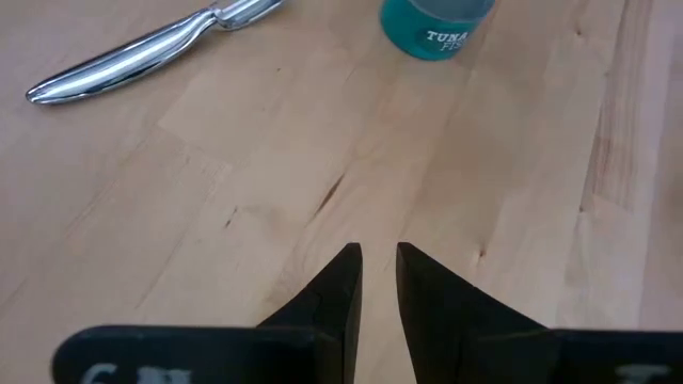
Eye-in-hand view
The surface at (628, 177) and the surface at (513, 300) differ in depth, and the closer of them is the surface at (513, 300).
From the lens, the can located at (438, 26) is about 200 mm away.
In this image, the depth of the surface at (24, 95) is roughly 171 mm.
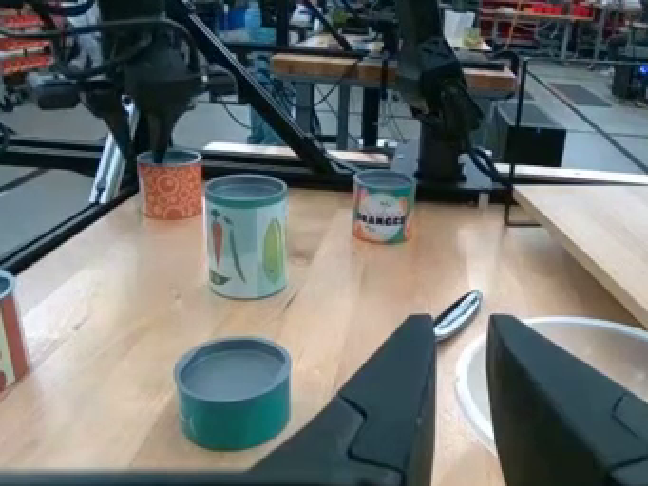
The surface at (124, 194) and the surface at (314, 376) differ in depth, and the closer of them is the surface at (314, 376).
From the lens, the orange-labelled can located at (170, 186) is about 658 mm away.
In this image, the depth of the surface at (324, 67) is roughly 1871 mm.
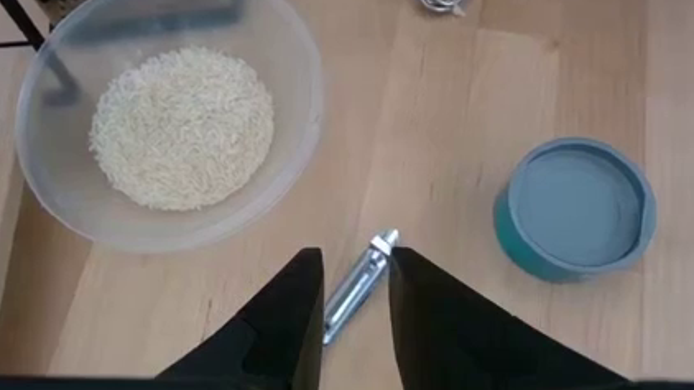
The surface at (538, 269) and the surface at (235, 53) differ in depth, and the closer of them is the surface at (538, 269).
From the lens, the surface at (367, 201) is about 288 mm away.
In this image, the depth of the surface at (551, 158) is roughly 265 mm.
